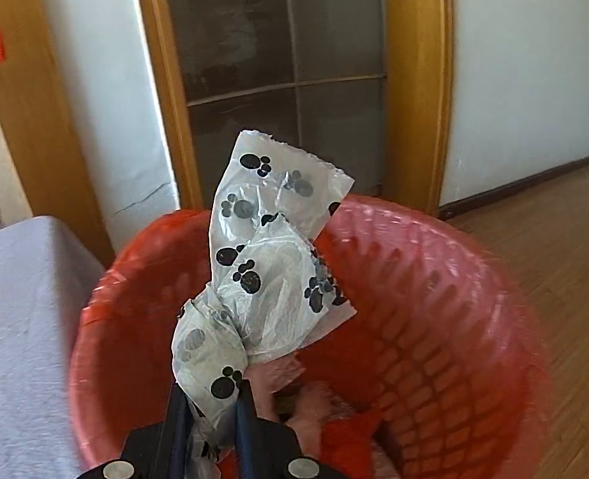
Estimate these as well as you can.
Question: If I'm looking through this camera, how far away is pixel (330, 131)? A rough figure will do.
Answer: 60 inches

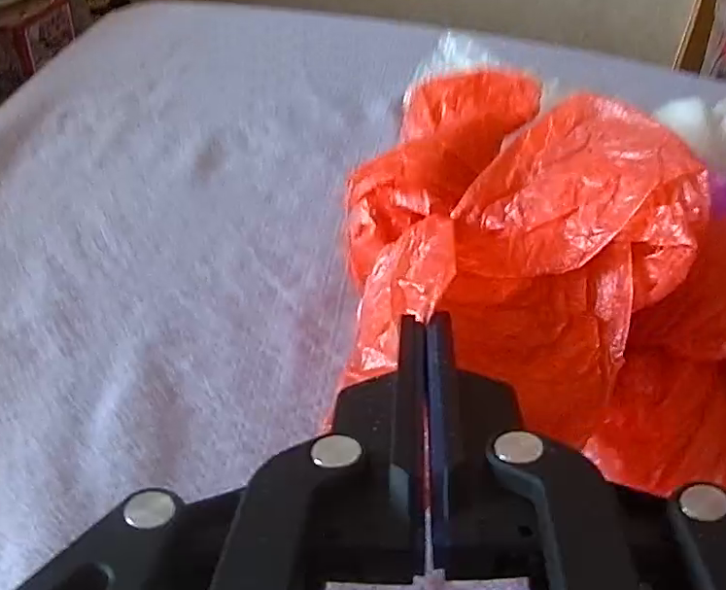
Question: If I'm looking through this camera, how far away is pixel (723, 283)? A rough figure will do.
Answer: 5 inches

